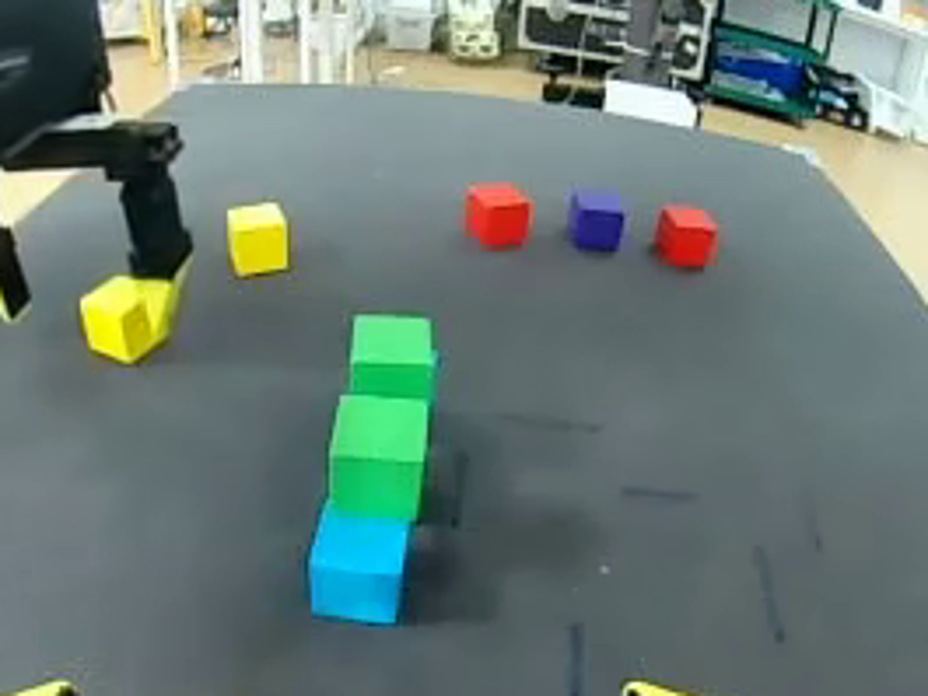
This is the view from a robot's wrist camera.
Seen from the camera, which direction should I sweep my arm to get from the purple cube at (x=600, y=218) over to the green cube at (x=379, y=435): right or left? Left
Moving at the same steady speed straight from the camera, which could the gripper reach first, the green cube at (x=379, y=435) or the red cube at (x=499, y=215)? The green cube
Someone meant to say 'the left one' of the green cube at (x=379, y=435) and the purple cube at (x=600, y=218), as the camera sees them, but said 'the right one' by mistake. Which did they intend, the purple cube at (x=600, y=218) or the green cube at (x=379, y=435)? The green cube
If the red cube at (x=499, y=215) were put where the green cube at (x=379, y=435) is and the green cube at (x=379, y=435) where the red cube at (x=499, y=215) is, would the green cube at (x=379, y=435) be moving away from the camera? Yes
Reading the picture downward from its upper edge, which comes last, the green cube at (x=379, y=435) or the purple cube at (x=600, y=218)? The green cube
